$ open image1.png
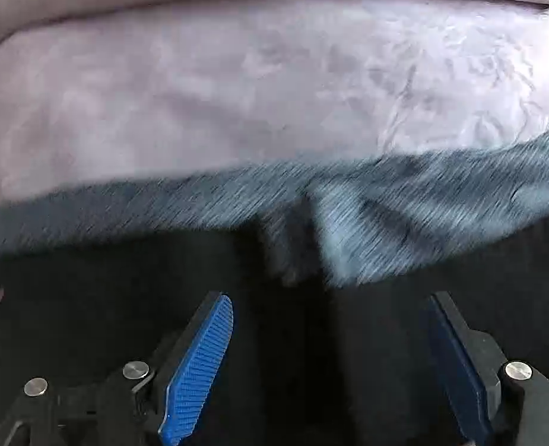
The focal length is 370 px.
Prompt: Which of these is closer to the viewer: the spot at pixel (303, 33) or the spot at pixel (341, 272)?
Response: spot at pixel (341, 272)

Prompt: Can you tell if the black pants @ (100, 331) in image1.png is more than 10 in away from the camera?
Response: No.

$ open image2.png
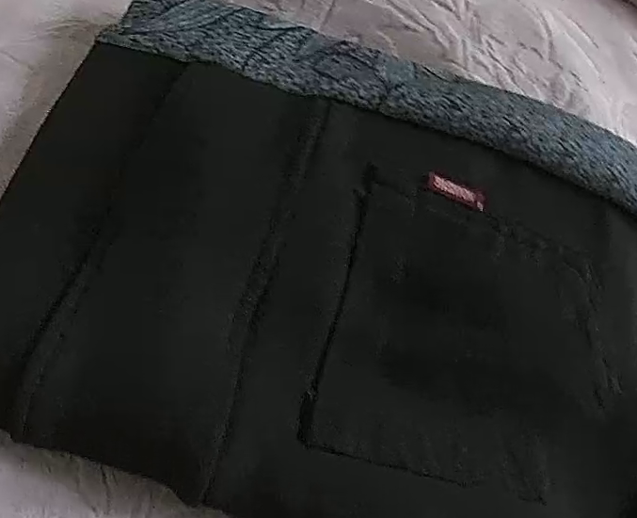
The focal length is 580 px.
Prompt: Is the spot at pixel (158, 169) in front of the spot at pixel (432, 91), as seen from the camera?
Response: Yes.

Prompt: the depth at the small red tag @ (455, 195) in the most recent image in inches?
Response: 7.7

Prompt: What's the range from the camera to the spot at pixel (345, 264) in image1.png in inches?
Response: 7.3

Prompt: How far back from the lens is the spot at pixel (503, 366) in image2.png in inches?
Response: 7.0

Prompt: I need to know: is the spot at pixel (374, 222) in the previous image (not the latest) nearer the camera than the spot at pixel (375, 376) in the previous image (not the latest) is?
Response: No.

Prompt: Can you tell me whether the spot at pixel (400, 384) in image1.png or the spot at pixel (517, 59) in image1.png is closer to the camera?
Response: spot at pixel (400, 384) in image1.png

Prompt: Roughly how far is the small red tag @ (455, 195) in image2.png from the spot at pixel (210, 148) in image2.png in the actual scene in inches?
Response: 3.3

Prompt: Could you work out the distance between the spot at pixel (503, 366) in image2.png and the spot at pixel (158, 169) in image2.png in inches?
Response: 4.8

